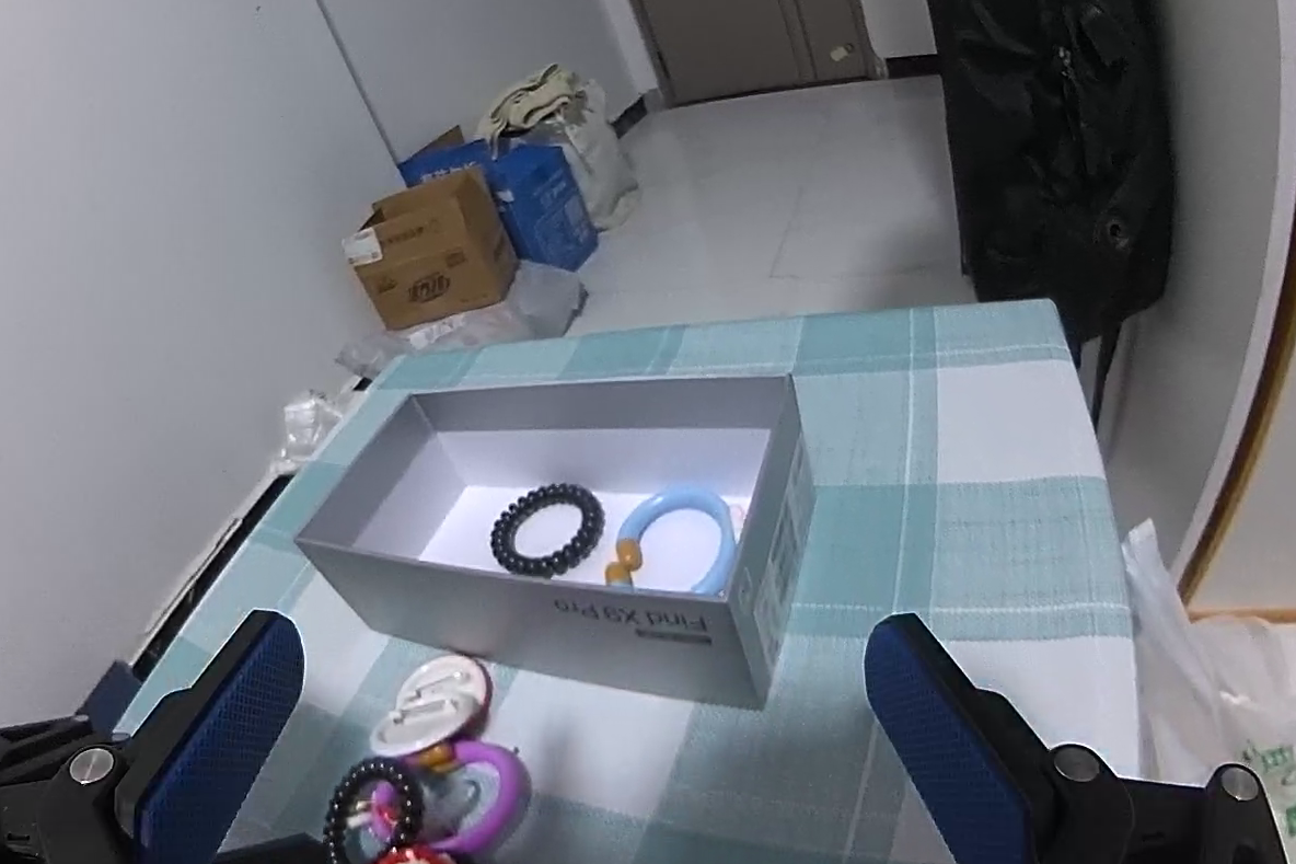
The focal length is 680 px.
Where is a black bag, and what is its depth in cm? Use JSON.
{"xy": [1057, 127], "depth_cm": 32.0}
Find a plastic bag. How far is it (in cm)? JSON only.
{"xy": [541, 306], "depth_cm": 124.4}
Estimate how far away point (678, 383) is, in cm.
24.6
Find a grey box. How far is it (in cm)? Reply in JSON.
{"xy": [443, 498], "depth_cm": 32.7}
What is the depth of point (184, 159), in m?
0.935
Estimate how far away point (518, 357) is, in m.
0.432
